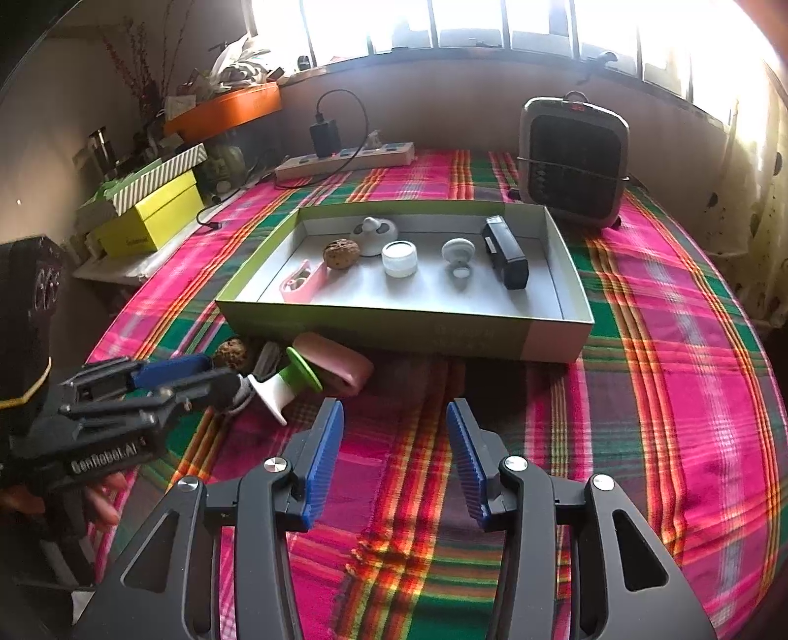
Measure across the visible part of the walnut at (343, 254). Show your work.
Real size ≈ 2.9 cm
Opposite edges: (323, 254), (359, 254)
Size in pixels = 359 - 323 = 36 px
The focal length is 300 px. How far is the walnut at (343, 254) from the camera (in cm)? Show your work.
Depth = focal length × real size / size in pixels = 300 × 2.9 / 36 = 24.2 cm
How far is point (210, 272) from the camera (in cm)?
29.4
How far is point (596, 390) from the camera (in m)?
0.146
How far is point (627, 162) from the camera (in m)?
0.191
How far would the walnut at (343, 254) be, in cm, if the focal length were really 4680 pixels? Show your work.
Depth = focal length × real size / size in pixels = 4680 × 2.9 / 36 = 377.0 cm
